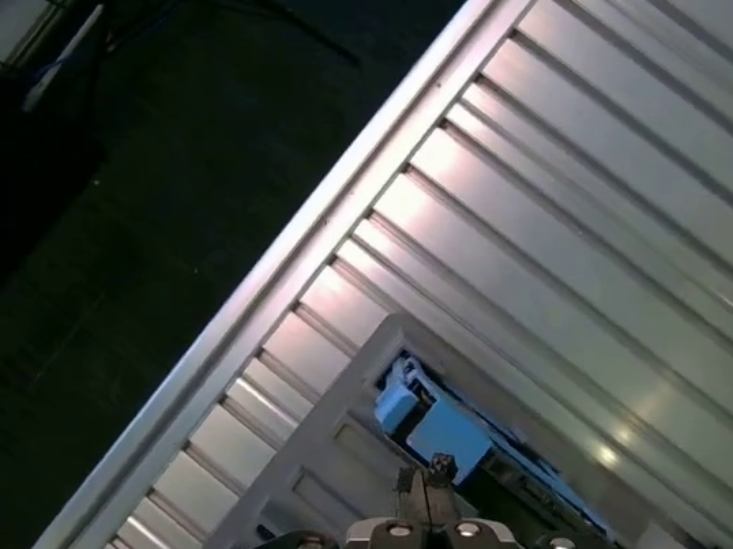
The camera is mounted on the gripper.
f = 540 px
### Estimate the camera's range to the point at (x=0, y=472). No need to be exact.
1.2 m

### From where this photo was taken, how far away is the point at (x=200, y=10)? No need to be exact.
1.2 m

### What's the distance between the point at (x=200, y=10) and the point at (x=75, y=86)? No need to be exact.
0.3 m

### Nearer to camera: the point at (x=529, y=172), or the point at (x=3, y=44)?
the point at (x=529, y=172)

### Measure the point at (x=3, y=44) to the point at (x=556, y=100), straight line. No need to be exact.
1.2 m

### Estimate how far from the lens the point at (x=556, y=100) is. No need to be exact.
0.4 m

